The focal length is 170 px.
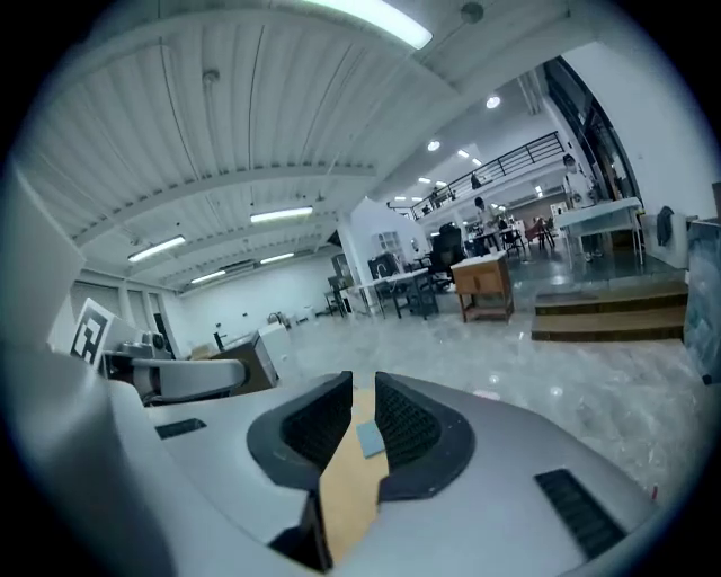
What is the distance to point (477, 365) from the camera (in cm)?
122.0

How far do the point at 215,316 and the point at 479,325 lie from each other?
6592 mm

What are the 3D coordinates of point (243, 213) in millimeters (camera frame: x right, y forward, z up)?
(-2316, 2755, 1485)

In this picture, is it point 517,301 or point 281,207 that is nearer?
point 517,301

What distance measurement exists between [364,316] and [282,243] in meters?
3.46

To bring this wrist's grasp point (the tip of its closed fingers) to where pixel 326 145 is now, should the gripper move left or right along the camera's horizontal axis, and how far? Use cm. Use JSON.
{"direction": "left", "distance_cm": 50.5}

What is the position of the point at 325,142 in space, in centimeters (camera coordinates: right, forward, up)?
(-51.4, 186.1, 200.7)

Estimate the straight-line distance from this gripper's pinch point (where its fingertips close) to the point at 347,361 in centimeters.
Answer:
231.8

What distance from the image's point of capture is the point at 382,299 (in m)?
3.94

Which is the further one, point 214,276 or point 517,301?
point 214,276

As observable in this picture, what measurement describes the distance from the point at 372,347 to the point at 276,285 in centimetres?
414.3

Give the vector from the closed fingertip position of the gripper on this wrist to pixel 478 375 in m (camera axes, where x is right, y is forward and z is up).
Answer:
(0.923, 1.004, -0.632)

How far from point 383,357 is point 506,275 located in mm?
1742

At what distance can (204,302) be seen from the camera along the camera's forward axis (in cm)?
422.6

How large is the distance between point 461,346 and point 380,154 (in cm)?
313.8

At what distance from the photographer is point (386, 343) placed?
2.36 meters

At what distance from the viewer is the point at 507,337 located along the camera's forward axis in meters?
1.35

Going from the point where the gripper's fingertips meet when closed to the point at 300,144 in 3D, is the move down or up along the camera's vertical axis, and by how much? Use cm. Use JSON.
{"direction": "up", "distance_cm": 195.2}

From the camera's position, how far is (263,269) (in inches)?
196.98

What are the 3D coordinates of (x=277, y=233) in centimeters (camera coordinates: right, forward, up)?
(-236.0, 430.4, 155.0)

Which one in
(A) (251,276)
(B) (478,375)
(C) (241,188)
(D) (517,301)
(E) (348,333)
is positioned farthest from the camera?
(A) (251,276)

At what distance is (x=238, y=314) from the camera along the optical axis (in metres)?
4.63

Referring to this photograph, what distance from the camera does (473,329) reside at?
178.8 cm

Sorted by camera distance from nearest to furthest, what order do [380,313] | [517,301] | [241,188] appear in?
[517,301] < [241,188] < [380,313]

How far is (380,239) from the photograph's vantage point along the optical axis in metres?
5.18

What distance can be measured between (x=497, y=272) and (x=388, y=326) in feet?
6.56
